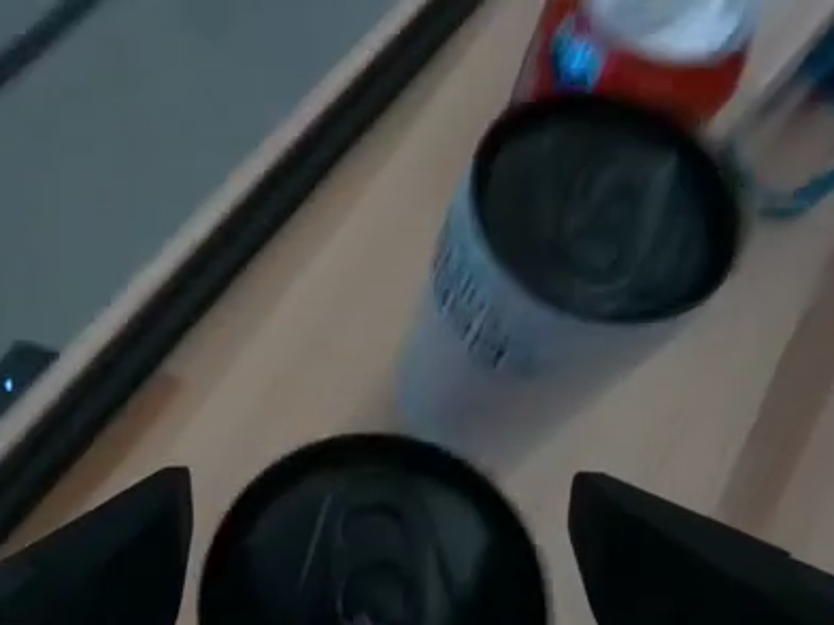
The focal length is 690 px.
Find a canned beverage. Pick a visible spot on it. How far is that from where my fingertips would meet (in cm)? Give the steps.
Where the fingertips would meet: at (400, 510), depth ≈ 11.0 cm
Canned beverage: at (590, 234), depth ≈ 13.4 cm
Forward = object depth − fingertip depth = 13.4 − 11.0 = 2.4 cm
Right of the fingertips ≈ 4.0 cm
Down from the fingertips ≈ -4.9 cm
Distance = √(forward² + right² + down²) = √(2.4² + 4.0² + (-4.9)²) = 6.8 cm
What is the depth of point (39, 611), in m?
0.061
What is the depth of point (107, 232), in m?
1.343
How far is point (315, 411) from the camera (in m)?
0.278
